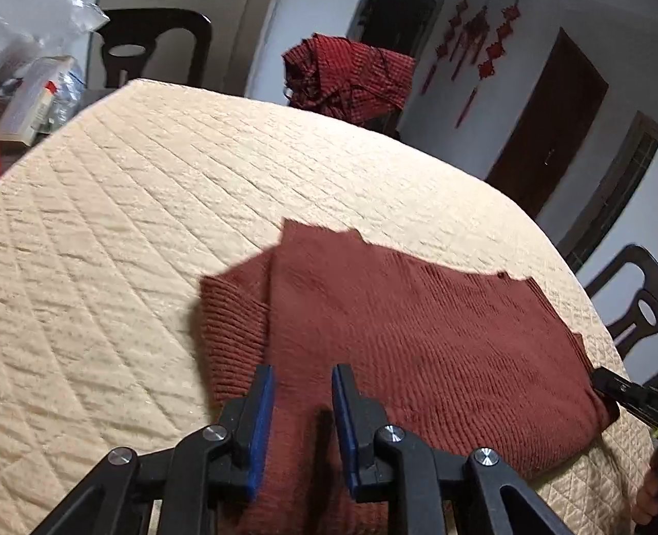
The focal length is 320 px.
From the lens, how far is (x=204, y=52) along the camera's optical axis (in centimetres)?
57.6

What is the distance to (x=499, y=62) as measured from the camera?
73.33 inches

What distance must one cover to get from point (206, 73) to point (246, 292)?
101.5cm

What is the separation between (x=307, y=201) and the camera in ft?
0.976

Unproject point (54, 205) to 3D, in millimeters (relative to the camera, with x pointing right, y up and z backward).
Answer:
(-214, 55, -177)

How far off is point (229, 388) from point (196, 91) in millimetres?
559

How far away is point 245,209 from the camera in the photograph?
0.254m

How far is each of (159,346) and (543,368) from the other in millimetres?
273

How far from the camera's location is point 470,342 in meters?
0.200

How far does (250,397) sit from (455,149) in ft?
9.145

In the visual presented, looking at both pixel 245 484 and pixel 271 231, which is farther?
pixel 271 231

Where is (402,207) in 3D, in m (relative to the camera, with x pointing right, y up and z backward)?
(0.087, 0.072, -0.366)

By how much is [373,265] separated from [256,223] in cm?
9.7

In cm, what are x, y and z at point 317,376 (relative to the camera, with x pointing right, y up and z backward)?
(-0.5, -5.1, -14.2)

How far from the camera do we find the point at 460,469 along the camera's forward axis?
0.227 ft

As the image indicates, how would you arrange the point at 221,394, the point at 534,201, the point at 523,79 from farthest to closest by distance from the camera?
the point at 534,201, the point at 523,79, the point at 221,394

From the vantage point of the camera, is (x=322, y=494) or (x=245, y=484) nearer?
(x=245, y=484)

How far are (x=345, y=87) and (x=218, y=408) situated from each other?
111.1cm

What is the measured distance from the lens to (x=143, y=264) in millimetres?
174

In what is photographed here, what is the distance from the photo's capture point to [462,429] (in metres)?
0.139

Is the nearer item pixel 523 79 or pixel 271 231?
pixel 271 231

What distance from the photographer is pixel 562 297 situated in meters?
0.389

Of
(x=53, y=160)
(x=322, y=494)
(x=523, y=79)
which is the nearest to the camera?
(x=322, y=494)
